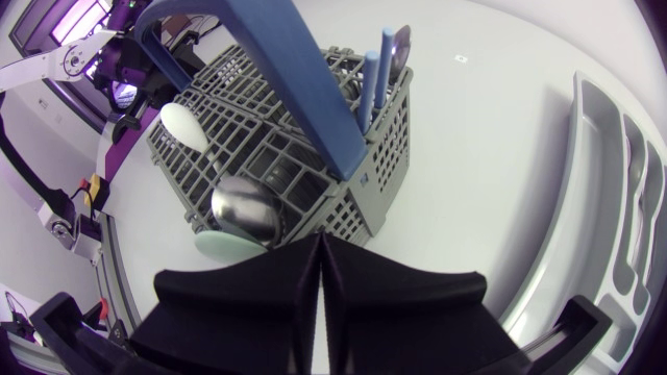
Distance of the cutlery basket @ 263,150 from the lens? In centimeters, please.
approximately 11.7 cm
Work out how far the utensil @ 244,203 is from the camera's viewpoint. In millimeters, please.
approximately 82 mm
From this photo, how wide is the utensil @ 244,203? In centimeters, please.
approximately 1.9 cm
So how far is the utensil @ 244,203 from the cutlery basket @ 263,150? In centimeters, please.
approximately 4.2 cm
